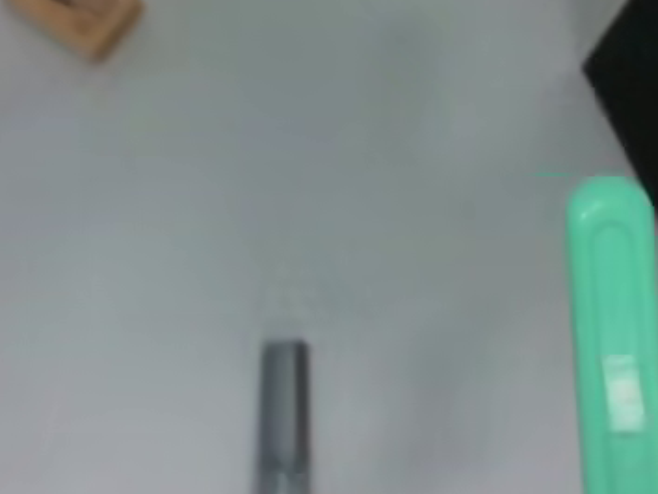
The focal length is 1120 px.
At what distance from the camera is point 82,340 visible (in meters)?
0.309

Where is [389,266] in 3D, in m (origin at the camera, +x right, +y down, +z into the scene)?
(0.017, 0.006, 0.317)

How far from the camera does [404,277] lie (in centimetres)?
31.6

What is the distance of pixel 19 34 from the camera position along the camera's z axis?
32.8cm

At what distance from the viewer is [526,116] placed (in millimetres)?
328

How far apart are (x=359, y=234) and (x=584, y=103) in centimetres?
7.8

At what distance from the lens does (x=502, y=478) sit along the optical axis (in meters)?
0.306

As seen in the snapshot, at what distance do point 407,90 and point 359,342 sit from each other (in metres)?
0.076

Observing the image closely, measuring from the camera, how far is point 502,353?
313 mm

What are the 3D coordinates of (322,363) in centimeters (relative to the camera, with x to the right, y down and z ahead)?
(-0.2, 3.2, 31.0)

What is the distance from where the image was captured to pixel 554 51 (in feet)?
1.094

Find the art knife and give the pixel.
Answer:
(623, 413)

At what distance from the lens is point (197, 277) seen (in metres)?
0.314

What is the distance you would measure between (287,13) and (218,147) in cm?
4.6

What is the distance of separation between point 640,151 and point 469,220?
0.052m
